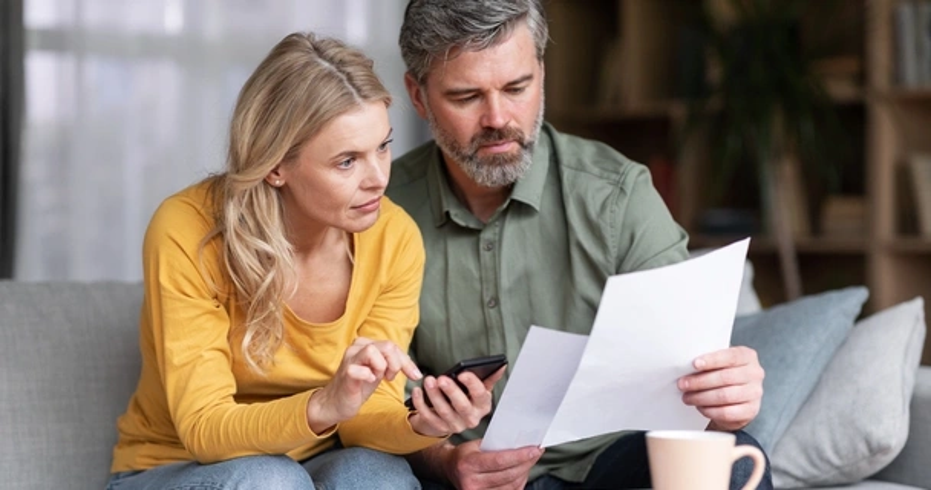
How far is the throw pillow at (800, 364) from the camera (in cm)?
281.7
